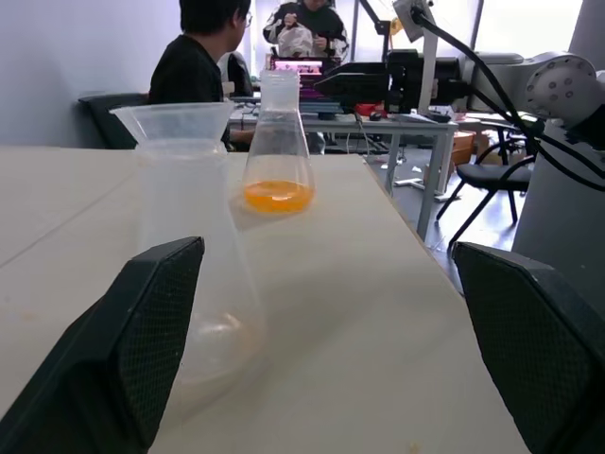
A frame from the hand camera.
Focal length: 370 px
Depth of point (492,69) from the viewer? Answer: 12.7 inches or so.
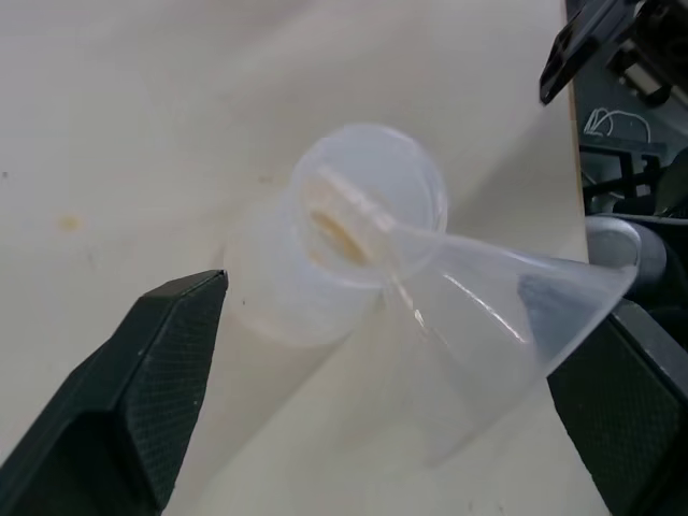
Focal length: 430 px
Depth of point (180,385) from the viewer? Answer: 2.9 inches or so.
